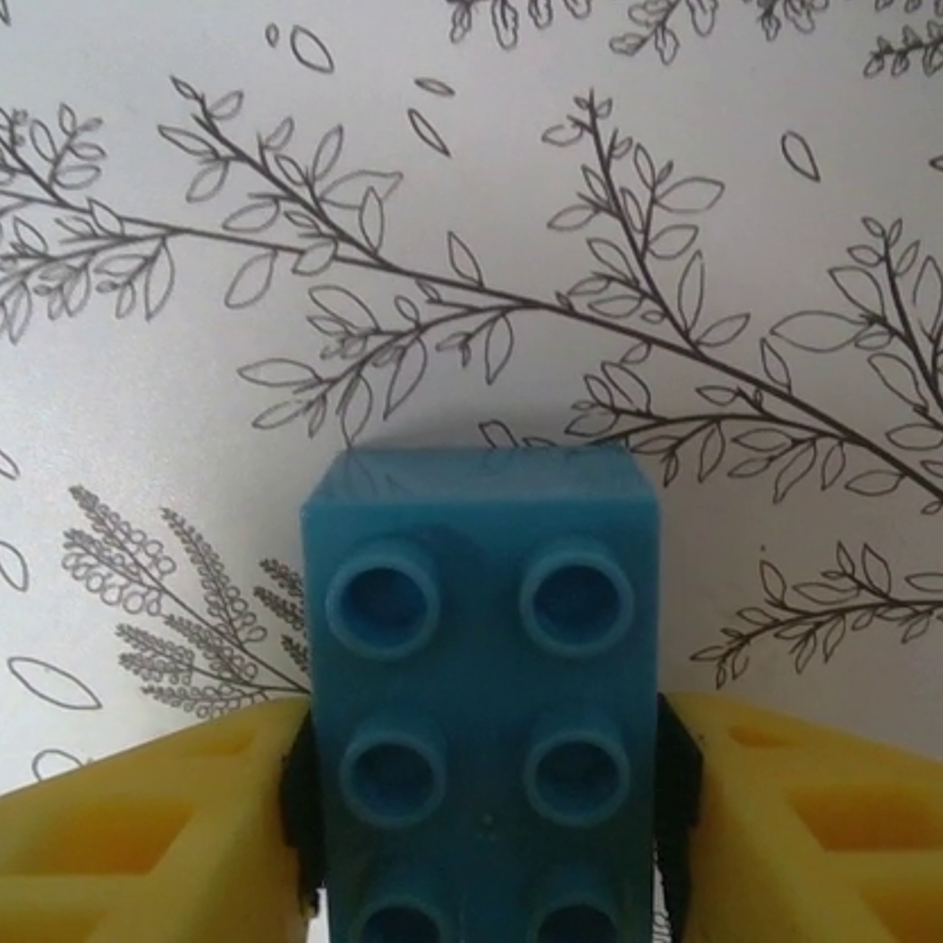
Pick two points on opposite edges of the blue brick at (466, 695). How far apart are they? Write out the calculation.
True size ≈ 3.1 cm
Endpoints: (313, 695), (656, 695)
Size in pixels = 656 - 313 = 343 px
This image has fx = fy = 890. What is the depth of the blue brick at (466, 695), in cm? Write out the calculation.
Depth = focal length · true size / size in pixels = 890 · 3.1 / 343 = 8.0 cm
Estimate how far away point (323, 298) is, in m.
0.093
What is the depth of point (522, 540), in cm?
7.9
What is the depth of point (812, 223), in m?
0.090
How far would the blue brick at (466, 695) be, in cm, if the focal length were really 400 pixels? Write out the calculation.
Depth = focal length · true size / size in pixels = 400 · 3.1 / 343 = 3.6 cm
